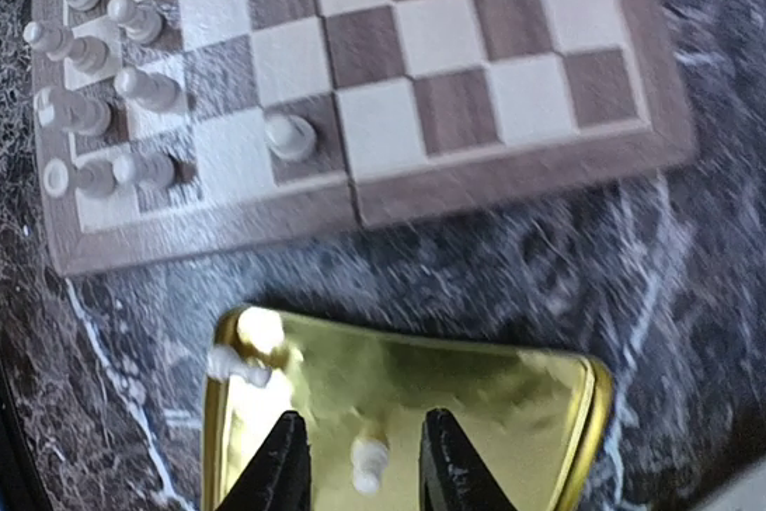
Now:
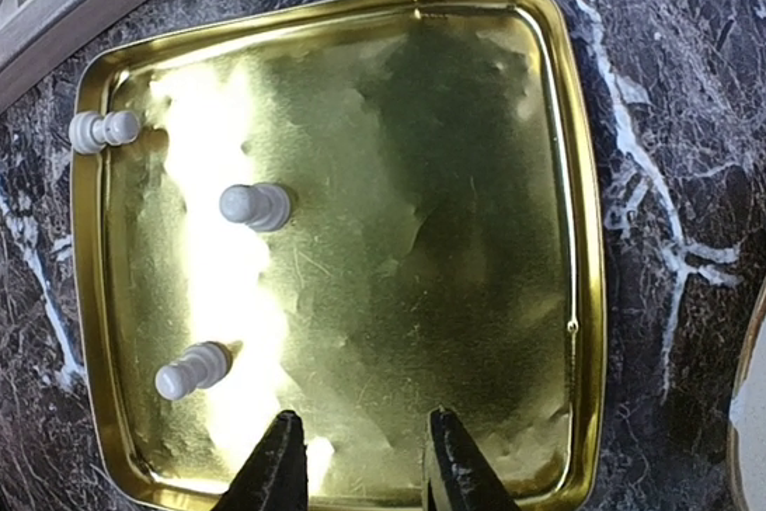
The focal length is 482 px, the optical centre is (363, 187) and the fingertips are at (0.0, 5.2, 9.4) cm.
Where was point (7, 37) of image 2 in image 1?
[129, 242]
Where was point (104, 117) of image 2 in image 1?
[244, 362]
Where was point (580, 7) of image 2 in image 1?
[624, 355]
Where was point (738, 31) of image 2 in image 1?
[721, 377]
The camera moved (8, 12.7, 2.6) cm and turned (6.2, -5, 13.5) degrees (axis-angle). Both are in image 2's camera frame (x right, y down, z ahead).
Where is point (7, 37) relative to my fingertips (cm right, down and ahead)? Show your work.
Same point in image 1: (129, 242)
Lens distortion: too large to triangulate
Estimated depth ≈ 16.0 cm
Right of the camera ≈ -15.2 cm
Down from the camera ≈ -6.4 cm
Offset = (right, down, depth) − fingertips = (-15.2, -6.4, 16.0) − (0.0, 5.2, 9.4) = (-15.2, -11.6, 6.6) cm
Between the fingers? no
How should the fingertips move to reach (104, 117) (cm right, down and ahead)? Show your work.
Same point in image 1: (244, 362)
Lens distortion: too large to triangulate
Estimated depth ≈ 15.9 cm
Right of the camera ≈ -9.6 cm
Down from the camera ≈ -2.6 cm
Offset = (right, down, depth) − fingertips = (-9.6, -2.6, 15.9) − (0.0, 5.2, 9.4) = (-9.6, -7.8, 6.5) cm
Between the fingers? no
